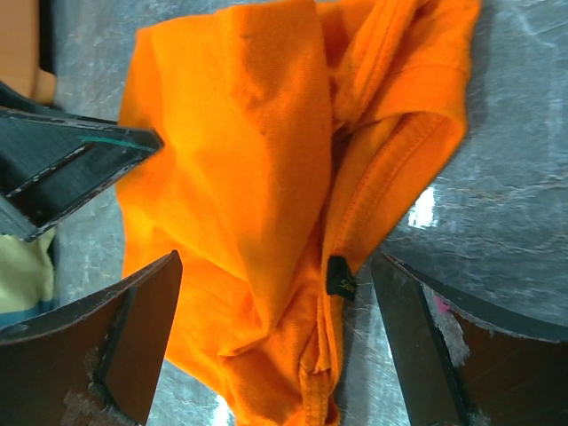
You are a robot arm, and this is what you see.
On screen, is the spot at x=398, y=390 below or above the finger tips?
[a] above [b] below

b

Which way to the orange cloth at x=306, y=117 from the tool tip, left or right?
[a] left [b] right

b

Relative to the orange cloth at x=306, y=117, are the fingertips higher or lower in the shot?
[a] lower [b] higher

a

